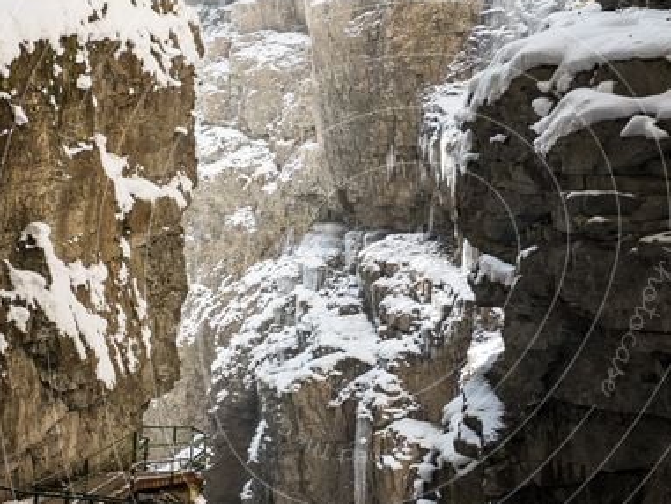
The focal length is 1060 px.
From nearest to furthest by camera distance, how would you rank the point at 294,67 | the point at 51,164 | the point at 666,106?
1. the point at 666,106
2. the point at 51,164
3. the point at 294,67

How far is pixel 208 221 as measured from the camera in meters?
45.2

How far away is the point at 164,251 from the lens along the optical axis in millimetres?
16865

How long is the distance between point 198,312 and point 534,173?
3204cm

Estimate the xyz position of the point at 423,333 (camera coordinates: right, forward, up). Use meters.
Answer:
(2.84, 34.07, -2.64)

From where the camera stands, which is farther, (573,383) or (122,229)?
(122,229)

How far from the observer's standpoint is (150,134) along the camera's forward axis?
15819mm

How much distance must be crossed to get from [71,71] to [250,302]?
92.1ft

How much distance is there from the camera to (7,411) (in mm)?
12022

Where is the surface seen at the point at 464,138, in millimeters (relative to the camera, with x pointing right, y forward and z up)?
(1586, 13134, 1390)

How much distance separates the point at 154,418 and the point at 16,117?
106 feet

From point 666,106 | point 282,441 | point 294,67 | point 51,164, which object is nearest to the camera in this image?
point 666,106

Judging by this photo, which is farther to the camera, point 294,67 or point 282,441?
point 294,67

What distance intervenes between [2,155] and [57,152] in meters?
1.13

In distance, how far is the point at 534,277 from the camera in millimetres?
12240

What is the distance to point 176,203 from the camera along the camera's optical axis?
54.5ft

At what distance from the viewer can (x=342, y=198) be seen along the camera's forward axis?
41.1 meters

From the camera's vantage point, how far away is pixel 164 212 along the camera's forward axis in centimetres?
1633

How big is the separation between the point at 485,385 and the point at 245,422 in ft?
85.0

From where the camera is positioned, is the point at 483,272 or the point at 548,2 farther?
the point at 548,2

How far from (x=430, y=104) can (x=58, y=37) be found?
24769mm

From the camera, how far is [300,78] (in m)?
45.6

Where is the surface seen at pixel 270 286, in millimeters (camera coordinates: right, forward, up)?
(-2472, 41013, -1337)
